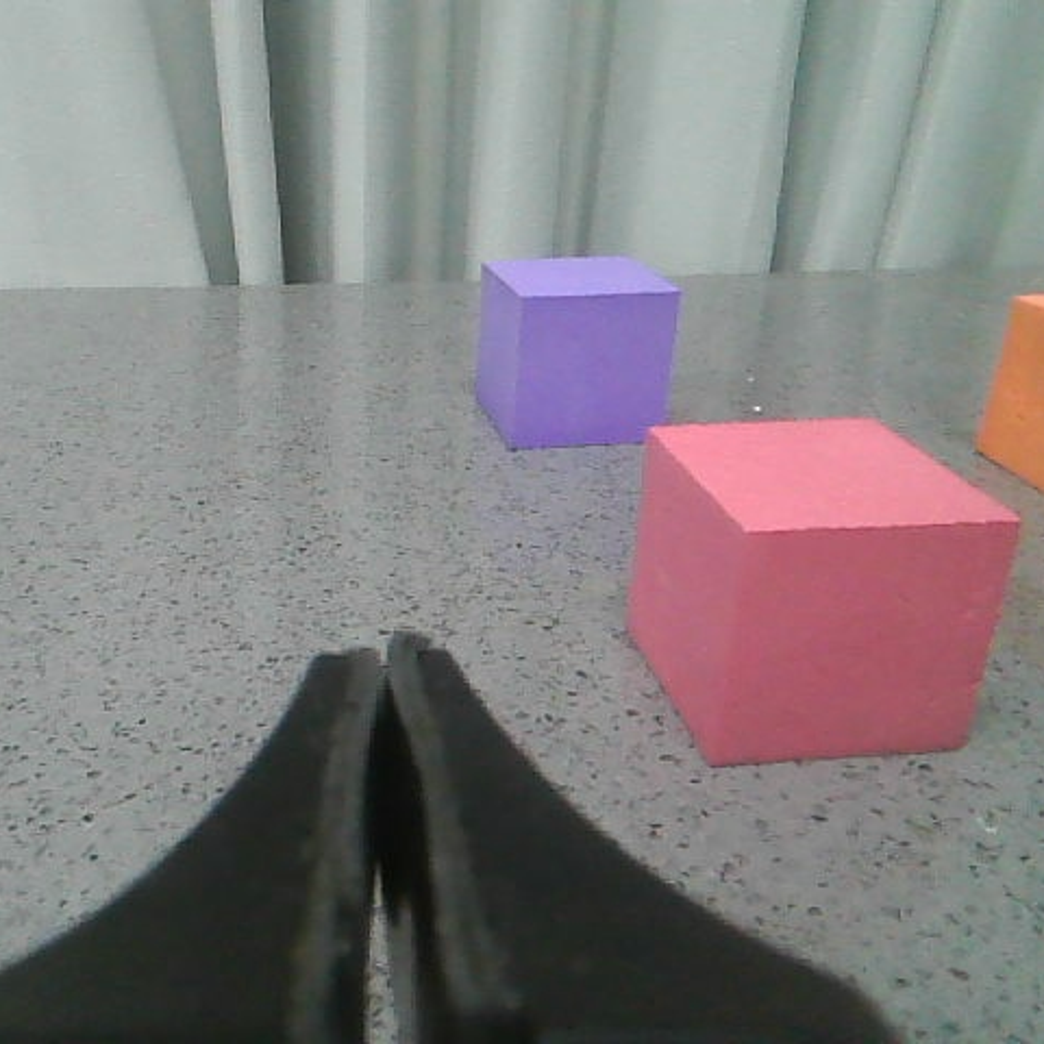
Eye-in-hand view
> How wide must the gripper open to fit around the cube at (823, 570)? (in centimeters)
My estimate is 8.6 cm.
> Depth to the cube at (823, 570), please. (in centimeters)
Looks like 22.1 cm.
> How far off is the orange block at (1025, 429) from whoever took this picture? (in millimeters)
Maybe 379 mm.
